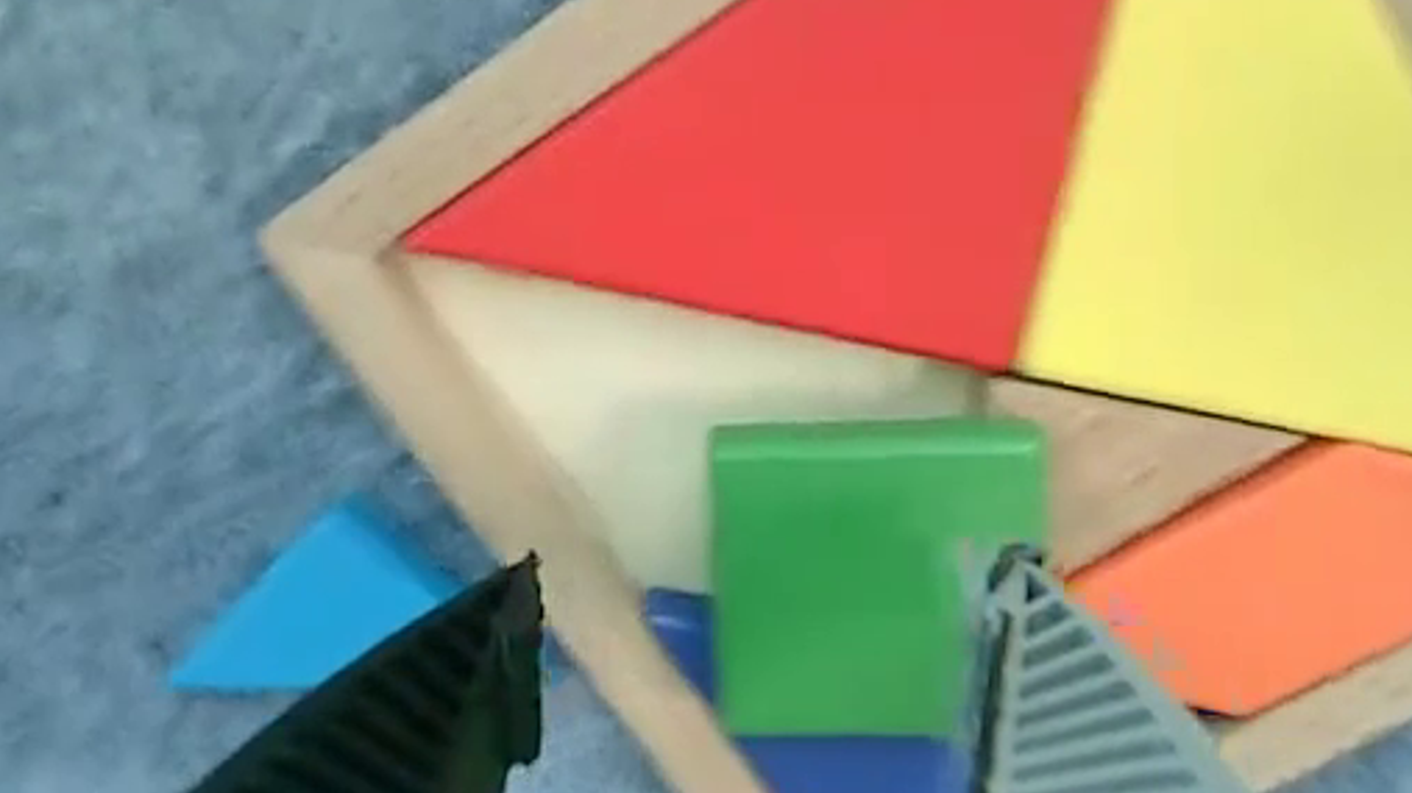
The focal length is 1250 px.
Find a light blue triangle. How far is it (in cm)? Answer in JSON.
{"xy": [327, 607], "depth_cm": 15.3}
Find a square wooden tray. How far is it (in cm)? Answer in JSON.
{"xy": [327, 249], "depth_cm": 14.2}
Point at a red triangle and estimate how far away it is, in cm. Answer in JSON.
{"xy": [842, 154], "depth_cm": 13.3}
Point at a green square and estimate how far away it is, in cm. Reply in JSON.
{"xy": [870, 574], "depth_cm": 13.9}
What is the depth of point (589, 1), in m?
0.13
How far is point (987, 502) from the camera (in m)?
0.13
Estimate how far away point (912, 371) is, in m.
0.14
